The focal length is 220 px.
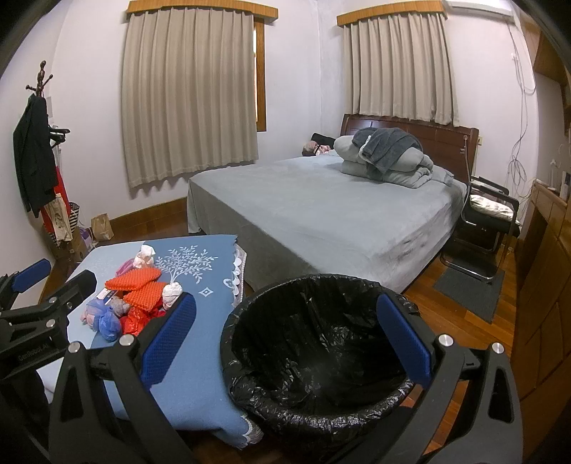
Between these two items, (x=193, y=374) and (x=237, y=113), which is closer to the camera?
(x=193, y=374)

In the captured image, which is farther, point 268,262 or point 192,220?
point 192,220

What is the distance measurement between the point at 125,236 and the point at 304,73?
3.074 metres

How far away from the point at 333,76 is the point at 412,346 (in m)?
3.422

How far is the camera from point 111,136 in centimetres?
147.0

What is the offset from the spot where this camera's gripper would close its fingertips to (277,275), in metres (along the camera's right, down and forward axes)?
(-0.040, 0.126, 0.730)

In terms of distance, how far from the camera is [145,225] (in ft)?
6.564

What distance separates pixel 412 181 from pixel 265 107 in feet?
6.571

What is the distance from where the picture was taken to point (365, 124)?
237.3 centimetres

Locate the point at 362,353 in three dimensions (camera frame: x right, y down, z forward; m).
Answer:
(0.156, 0.248, 0.390)

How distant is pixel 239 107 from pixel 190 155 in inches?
30.79

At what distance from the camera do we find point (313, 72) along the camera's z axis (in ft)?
8.398

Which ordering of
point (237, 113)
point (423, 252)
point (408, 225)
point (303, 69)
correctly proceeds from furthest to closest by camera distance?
point (303, 69) > point (237, 113) > point (423, 252) > point (408, 225)

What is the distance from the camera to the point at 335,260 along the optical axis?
2.106 ft

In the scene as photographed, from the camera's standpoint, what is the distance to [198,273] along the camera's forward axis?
50.4cm

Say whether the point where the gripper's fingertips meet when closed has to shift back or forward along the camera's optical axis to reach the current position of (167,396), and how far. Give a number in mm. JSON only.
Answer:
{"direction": "forward", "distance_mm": 96}

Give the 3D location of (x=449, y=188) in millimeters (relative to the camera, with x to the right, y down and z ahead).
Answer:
(1312, -375, 1380)

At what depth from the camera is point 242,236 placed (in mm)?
1069

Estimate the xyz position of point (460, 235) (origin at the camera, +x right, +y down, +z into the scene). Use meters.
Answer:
(1.509, 0.002, 1.467)

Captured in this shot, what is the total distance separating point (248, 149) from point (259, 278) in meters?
1.882

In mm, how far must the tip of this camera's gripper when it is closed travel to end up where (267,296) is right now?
311

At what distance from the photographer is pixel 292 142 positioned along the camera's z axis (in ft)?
9.437

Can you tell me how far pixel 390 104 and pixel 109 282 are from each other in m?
2.786

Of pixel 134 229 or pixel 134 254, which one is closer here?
pixel 134 254

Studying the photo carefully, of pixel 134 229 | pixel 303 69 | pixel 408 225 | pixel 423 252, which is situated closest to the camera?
pixel 408 225

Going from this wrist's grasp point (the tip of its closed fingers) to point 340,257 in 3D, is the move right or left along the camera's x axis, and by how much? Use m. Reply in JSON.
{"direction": "right", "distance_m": 0.160}

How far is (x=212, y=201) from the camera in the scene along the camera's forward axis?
135.7cm
